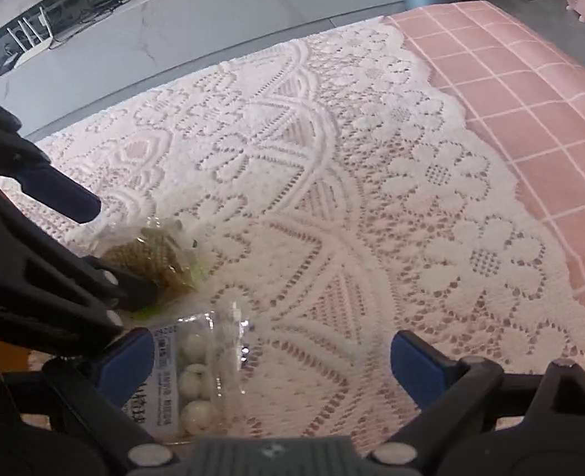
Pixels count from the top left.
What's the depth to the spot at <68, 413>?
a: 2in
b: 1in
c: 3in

c

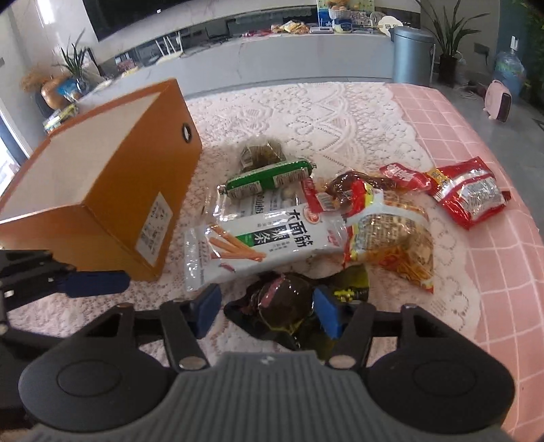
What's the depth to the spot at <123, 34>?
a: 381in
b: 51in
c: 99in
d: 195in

b

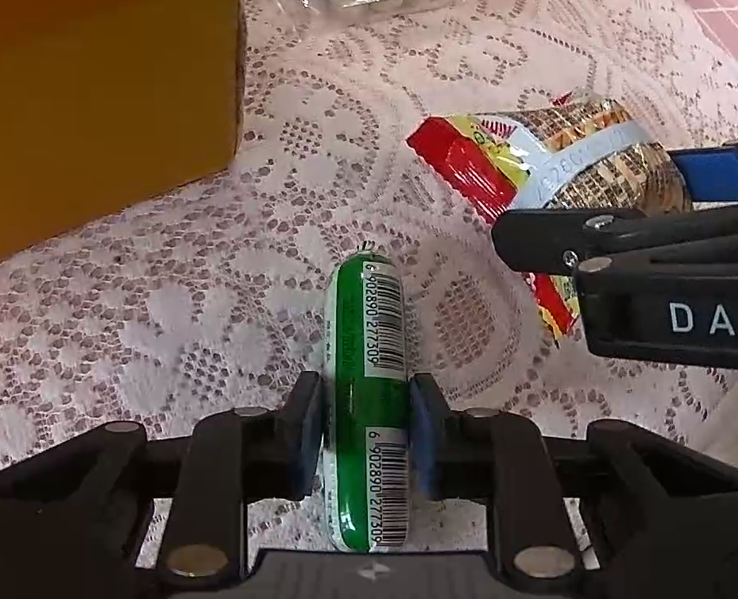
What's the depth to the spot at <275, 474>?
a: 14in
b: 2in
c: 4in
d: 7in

c

